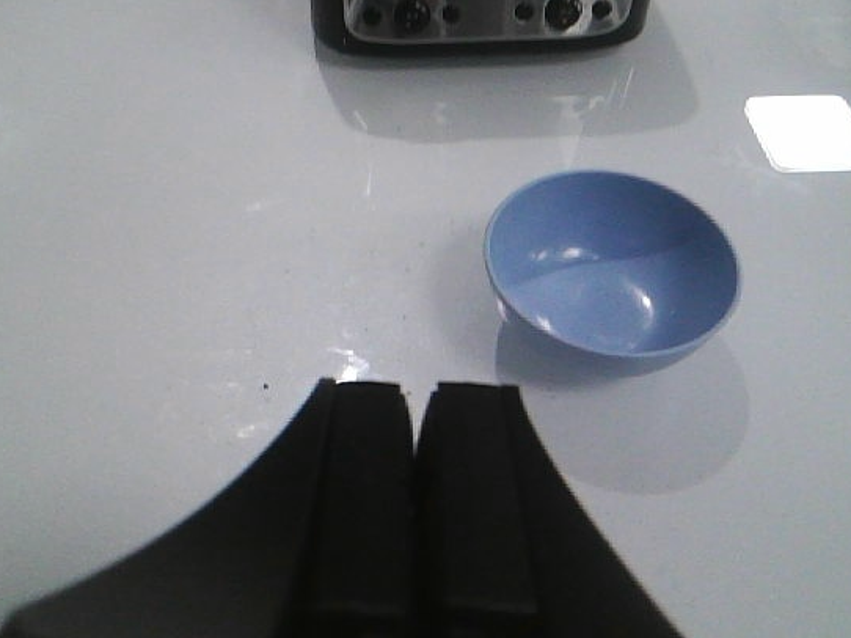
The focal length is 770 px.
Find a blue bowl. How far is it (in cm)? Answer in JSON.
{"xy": [603, 260], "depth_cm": 47.0}
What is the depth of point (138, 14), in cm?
66.3
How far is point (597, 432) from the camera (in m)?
0.403
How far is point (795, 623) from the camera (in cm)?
34.2
